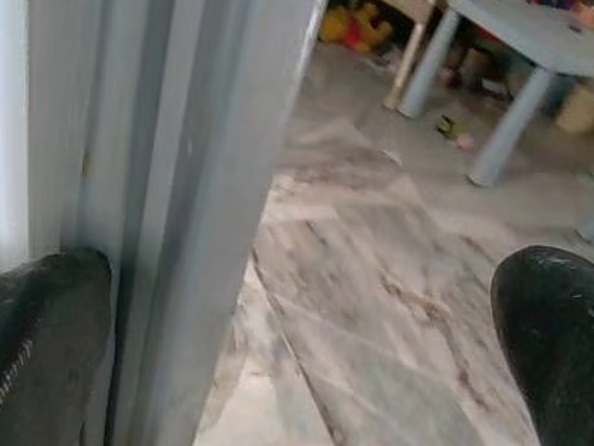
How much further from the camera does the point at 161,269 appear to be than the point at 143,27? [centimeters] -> 2.1 centimetres
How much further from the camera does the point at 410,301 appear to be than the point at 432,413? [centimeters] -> 23.8 centimetres
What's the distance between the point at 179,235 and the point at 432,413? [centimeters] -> 113.8 centimetres
